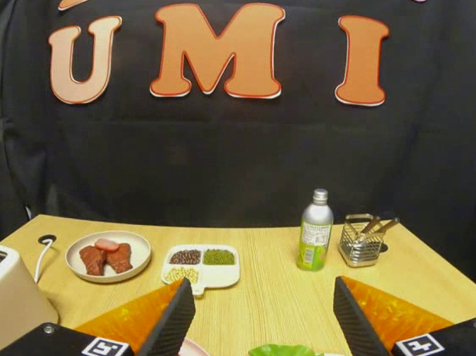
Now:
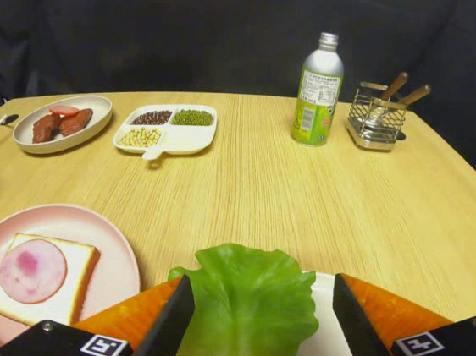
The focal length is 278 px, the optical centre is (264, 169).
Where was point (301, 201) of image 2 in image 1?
[312, 317]
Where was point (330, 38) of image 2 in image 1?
[321, 195]
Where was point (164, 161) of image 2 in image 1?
[206, 293]
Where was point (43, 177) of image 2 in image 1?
[108, 301]
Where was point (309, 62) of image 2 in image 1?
[306, 215]
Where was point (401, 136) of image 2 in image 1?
[384, 248]
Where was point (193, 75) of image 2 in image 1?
[207, 207]
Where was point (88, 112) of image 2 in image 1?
[127, 247]
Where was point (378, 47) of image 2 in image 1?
[360, 170]
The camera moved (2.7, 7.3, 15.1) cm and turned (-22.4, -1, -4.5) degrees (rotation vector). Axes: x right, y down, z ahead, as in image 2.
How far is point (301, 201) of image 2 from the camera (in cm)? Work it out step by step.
Match in image 1: (312, 317)
Lens distortion: too large to triangulate
Depth ≈ 33.2 cm
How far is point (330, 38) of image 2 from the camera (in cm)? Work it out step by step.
Match in image 1: (321, 195)
Lens distortion: too large to triangulate
Depth ≈ 35.1 cm
